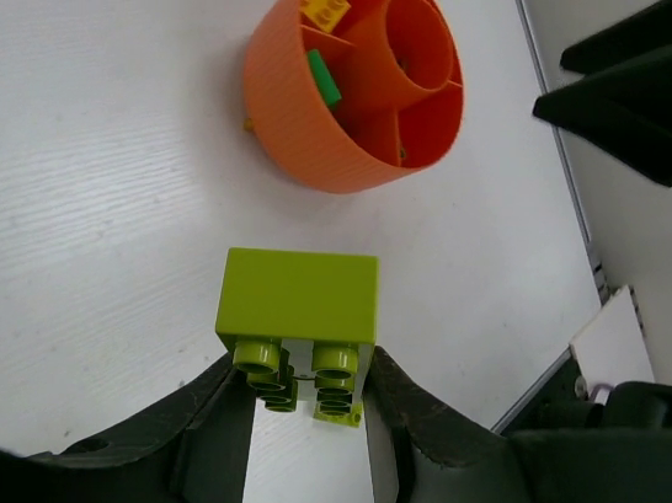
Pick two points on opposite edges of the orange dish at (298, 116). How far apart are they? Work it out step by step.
Physical span ≈ 16.3 cm
Edge pixels: (243, 97), (464, 97)
Span in pixels = 464 - 243 = 221 px
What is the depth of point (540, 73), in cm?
61.3
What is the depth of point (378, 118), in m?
0.32
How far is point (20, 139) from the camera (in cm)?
26.7
